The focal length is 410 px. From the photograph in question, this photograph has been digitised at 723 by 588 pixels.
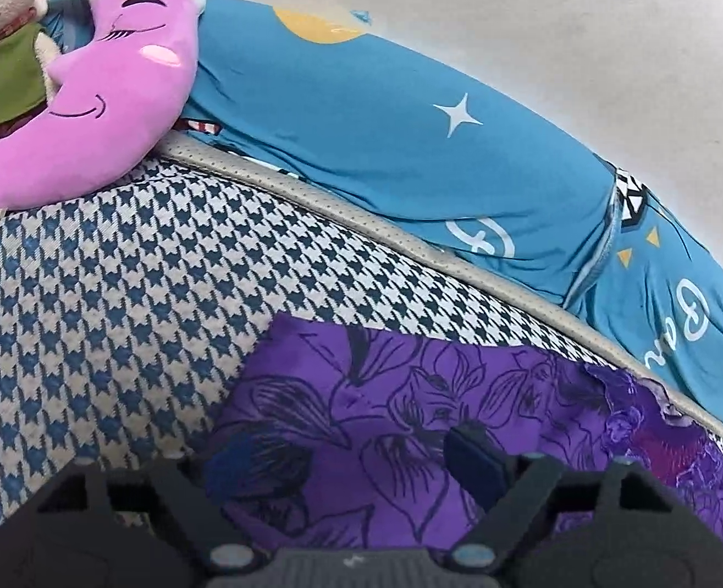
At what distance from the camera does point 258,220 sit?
1.180 feet

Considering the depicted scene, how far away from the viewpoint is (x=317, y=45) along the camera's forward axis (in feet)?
1.241

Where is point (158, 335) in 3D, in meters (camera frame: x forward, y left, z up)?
(0.247, 0.134, -0.025)

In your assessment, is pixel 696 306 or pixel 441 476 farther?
pixel 696 306

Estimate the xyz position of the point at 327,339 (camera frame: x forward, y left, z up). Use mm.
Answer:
(279, 23, -31)

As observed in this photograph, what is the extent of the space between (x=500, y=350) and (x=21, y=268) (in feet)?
1.263

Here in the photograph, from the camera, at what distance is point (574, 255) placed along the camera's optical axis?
1.316 ft

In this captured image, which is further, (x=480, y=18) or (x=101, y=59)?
(x=480, y=18)

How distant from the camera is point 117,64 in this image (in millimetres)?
263

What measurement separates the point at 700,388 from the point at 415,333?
17.66 inches

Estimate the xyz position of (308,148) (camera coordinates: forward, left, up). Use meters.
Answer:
(0.415, 0.055, 0.155)

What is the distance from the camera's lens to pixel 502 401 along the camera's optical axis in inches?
11.47

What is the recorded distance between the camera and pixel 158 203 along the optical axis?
0.316m

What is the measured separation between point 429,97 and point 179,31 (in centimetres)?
25.4

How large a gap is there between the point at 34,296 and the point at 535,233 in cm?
45.5

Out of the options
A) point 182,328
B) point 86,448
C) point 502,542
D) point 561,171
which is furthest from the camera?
point 561,171

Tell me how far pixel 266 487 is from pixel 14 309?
216 mm

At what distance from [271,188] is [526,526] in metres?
0.377

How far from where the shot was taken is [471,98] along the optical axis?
0.380m

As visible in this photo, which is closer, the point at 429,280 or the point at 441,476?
the point at 441,476

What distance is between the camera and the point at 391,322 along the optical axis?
326mm

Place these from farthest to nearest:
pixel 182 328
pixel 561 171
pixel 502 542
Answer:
1. pixel 561 171
2. pixel 182 328
3. pixel 502 542

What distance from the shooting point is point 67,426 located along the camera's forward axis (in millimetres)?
182
